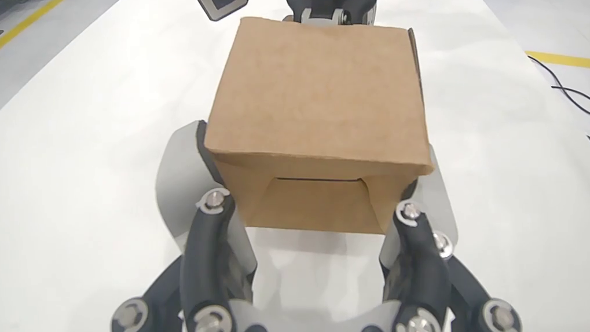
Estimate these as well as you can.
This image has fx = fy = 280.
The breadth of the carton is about 7.8 centimeters.
